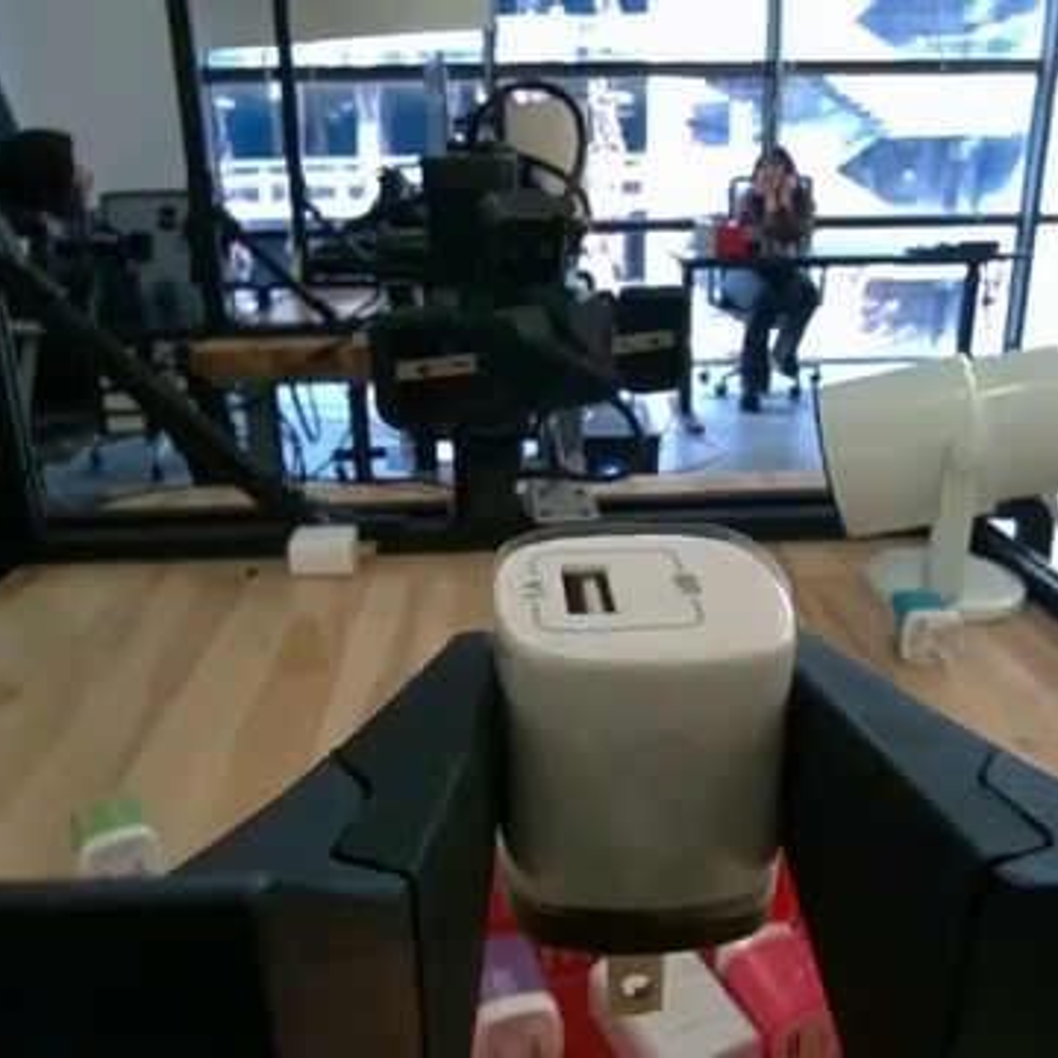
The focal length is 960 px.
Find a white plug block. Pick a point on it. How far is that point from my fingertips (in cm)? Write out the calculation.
Where the fingertips would meet: pixel (651, 683), depth ≈ 10.9 cm
White plug block: pixel (645, 642), depth ≈ 9.2 cm
Ahead = object depth − fingertip depth = 9.2 − 10.9 = -1.7 cm
Right of the fingertips ≈ -0.2 cm
Down from the fingertips ≈ -0.7 cm
Total distance = √(ahead² + right² + down²) = √((-1.7)² + (-0.2)² + (-0.7)²) = 1.8 cm
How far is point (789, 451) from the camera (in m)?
3.29
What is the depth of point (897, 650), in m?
0.57
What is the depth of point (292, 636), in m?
0.60
